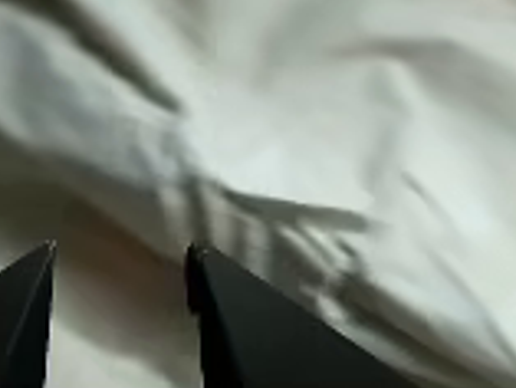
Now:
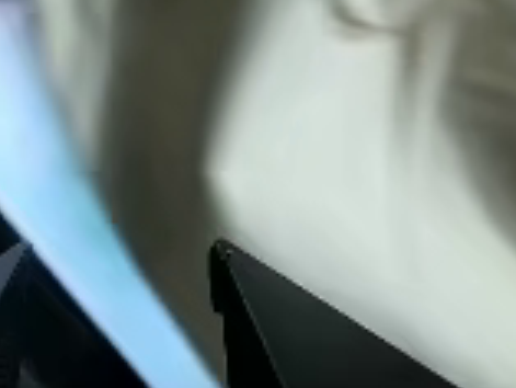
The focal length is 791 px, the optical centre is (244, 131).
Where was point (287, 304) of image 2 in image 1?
on the gripper
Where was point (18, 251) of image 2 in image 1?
on the gripper
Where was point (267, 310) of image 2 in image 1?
on the gripper
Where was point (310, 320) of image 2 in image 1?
on the gripper
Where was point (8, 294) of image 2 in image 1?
on the gripper
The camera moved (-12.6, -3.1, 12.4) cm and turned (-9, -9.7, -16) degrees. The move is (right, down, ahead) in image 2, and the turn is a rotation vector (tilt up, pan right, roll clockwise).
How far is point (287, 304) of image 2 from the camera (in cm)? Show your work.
Match in image 1: it moves with the camera, so can't triangulate
Estimated depth ≈ 12.9 cm
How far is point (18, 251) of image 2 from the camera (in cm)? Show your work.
Match in image 1: it moves with the camera, so can't triangulate
Estimated depth ≈ 15.3 cm
